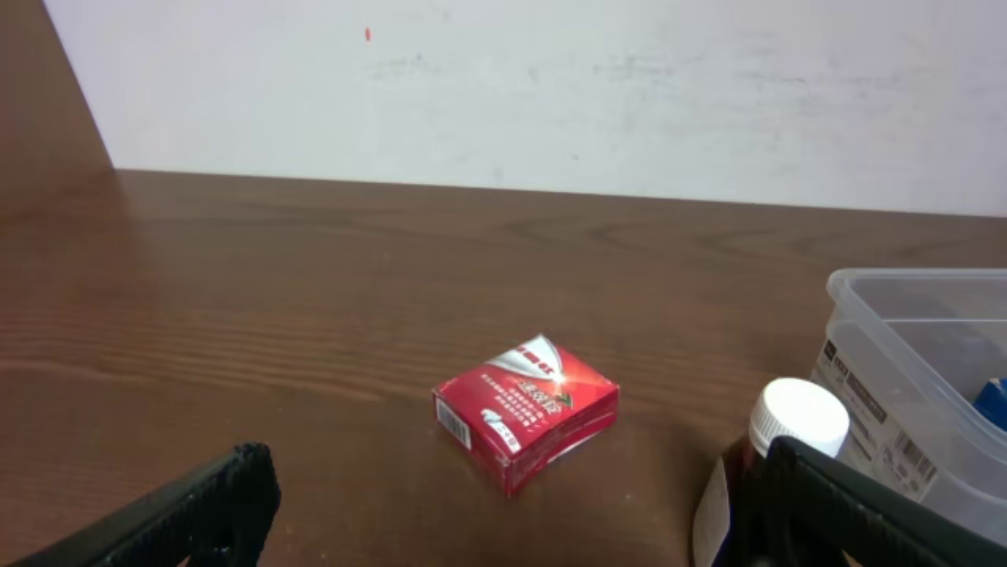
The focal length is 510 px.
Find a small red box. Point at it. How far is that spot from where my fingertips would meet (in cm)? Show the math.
Where the fingertips would meet: at (502, 466), depth ≈ 9.5 cm
Small red box: at (526, 407), depth ≈ 28.0 cm
Forward = object depth - fingertip depth = 28.0 - 9.5 = 18.5 cm
Right of the fingertips ≈ 1.1 cm
Down from the fingertips ≈ 3.3 cm
Total distance = √(forward² + right² + down²) = √(18.5² + 1.1² + 3.3²) = 18.8 cm
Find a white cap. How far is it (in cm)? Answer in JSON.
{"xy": [798, 410], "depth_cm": 18.3}
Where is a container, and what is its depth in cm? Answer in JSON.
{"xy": [914, 328], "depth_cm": 30.2}
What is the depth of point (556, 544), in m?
0.25
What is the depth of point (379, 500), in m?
0.27
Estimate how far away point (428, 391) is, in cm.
34.0
